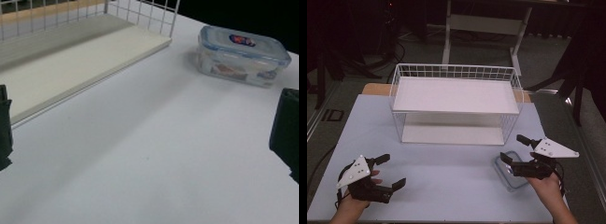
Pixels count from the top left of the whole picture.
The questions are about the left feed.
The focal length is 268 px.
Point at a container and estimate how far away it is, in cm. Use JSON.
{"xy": [244, 54], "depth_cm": 37.2}
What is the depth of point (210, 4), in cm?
76.0
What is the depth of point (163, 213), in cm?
20.8
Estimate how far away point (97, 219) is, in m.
0.20
